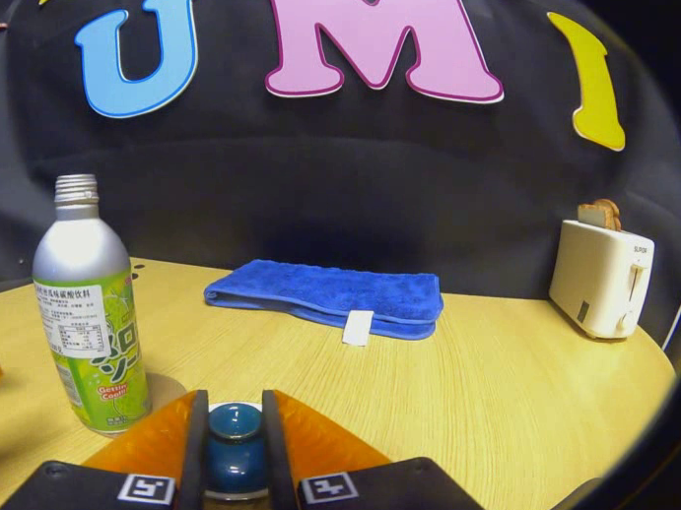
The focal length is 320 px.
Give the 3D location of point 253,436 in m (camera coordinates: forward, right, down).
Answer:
(0.101, -0.027, 0.081)

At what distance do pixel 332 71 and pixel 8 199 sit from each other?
3.182 feet

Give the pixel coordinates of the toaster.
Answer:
(600, 280)

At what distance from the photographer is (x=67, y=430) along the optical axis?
133 mm

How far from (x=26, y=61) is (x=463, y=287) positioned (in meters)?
1.294

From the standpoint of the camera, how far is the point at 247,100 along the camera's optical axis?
0.454 metres

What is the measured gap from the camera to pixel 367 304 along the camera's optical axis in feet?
1.416

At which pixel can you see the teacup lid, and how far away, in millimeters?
(236, 431), 101 millimeters

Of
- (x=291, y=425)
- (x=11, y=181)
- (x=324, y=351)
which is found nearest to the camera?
(x=291, y=425)

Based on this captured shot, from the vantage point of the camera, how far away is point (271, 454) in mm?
83

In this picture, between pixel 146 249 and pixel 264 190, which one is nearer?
pixel 264 190

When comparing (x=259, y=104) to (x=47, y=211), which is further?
(x=47, y=211)

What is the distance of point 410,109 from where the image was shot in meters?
0.426

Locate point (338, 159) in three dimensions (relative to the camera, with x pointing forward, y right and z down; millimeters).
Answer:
(483, 4, -169)

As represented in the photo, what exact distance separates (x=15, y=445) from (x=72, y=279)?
0.582ft

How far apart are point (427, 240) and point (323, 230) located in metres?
0.179

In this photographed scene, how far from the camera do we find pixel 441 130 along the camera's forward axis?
432 mm

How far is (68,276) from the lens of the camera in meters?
0.111

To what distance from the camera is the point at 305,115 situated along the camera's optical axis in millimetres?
456
